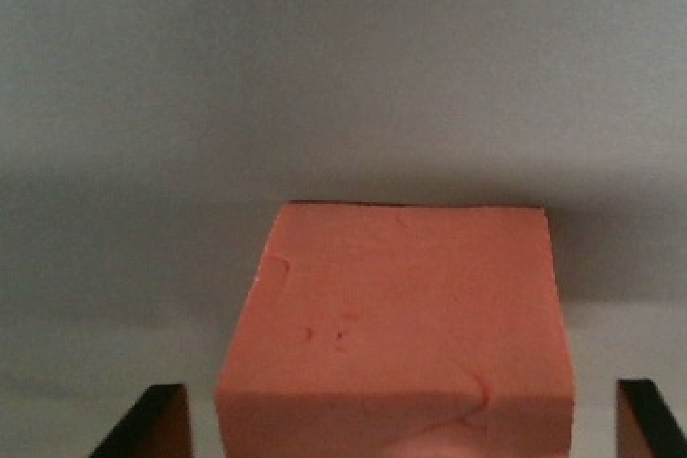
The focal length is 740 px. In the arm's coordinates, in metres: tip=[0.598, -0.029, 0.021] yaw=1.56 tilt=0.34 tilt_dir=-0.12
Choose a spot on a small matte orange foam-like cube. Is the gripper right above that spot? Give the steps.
Small matte orange foam-like cube: at (395, 395)
Spot straight below the gripper: (404, 395)
Gap right in the picture ≈ 0.002 m
Gap up in the picture ≈ 0.027 m
Picture right, in the arm's axes = (cos(yaw), sin(yaw)) = (cos(1.56), sin(1.56)) = (0.011, 1.000)
Picture up, in the arm's axes = (-sin(yaw), cos(yaw)) = (-1.000, 0.011)
Move = gap right × picture right + gap up × picture up = 0.002 × (0.011, 1.000) + 0.027 × (-1.000, 0.011) = (-0.027, 0.002) m
Target = tip + move = (0.598, -0.029) + (-0.027, 0.002) = (0.571, -0.027) m
Length of the move = √((-0.027)² + 0.002²) = 0.027 m
Lined up (within 0.02 m)? 0.027 ≥ 0.02, so no
